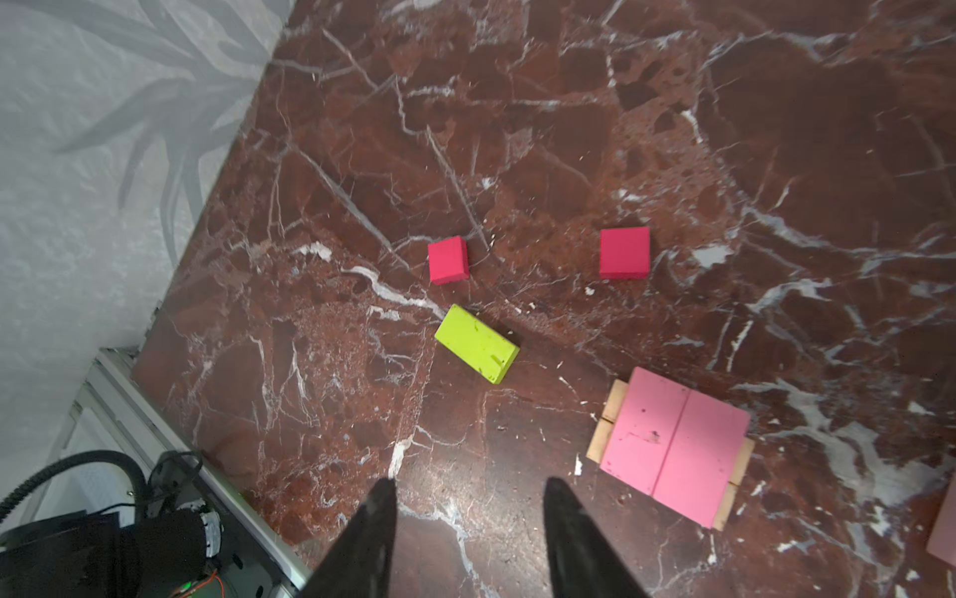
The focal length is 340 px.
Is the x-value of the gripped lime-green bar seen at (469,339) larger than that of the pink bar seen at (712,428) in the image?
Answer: No.
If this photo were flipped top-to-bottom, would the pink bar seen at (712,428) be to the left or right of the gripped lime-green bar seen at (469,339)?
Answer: Right.
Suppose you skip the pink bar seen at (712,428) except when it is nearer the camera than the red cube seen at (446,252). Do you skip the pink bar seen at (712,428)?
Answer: No.
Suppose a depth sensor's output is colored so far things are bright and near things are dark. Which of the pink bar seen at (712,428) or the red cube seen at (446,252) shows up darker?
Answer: The pink bar.
